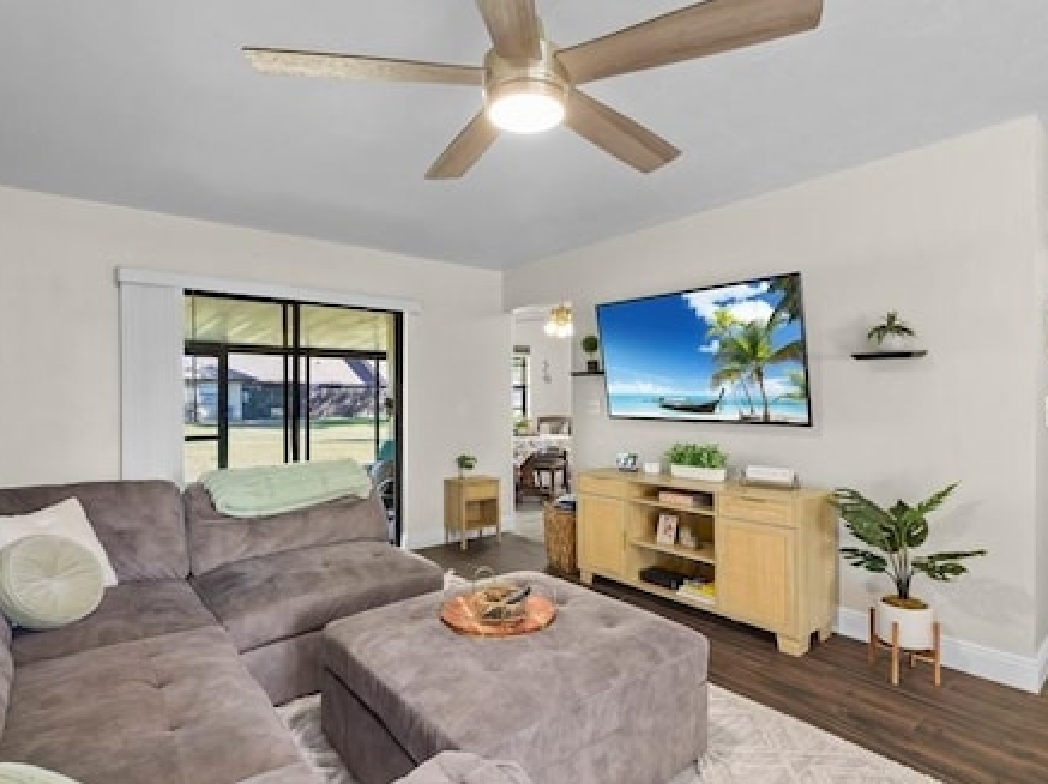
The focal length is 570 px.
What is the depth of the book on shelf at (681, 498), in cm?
340.8
